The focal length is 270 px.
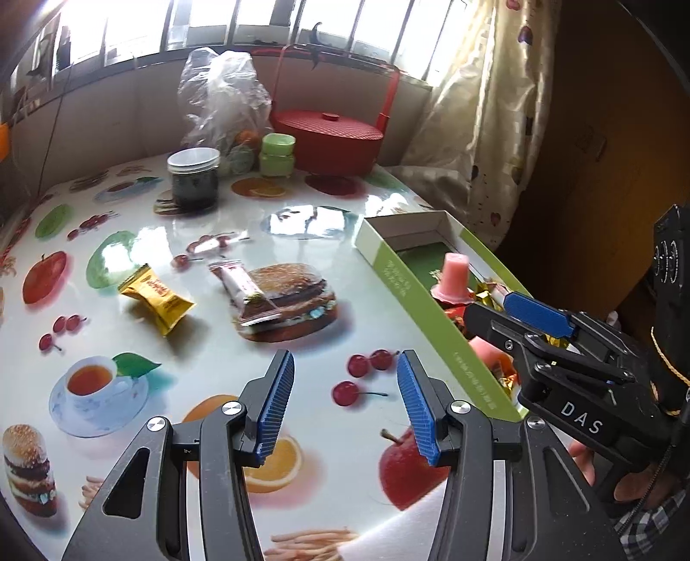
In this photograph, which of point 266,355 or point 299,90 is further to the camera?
point 299,90

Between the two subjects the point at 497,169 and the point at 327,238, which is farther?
the point at 497,169

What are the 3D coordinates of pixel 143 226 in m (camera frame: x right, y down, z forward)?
(-0.237, -0.075, 0.244)

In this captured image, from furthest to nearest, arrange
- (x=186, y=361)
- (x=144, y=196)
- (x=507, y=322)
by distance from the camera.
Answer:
(x=144, y=196)
(x=186, y=361)
(x=507, y=322)

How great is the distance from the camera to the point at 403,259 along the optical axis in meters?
0.295

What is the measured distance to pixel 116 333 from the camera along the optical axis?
0.516 feet

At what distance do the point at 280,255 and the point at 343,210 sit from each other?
129 millimetres

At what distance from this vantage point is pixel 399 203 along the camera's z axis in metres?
0.402

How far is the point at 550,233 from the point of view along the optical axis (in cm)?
70.6

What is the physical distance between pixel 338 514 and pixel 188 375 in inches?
5.45

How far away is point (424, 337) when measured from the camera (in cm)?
23.0

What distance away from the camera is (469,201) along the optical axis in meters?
0.615

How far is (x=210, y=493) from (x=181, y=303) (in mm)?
172

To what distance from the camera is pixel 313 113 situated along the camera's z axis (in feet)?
1.450

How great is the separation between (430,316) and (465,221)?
525mm

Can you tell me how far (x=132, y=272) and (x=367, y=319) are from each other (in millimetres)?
236

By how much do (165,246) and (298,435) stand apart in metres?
0.226

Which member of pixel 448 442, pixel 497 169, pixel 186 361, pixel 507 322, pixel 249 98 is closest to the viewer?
pixel 448 442

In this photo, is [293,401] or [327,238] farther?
[327,238]

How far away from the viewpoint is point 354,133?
394 mm

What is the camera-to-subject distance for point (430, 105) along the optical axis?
0.616m

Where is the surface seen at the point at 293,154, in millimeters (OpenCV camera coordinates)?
(-75, -206, 360)

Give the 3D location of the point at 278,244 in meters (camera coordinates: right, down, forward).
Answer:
(-0.068, -0.048, 0.272)
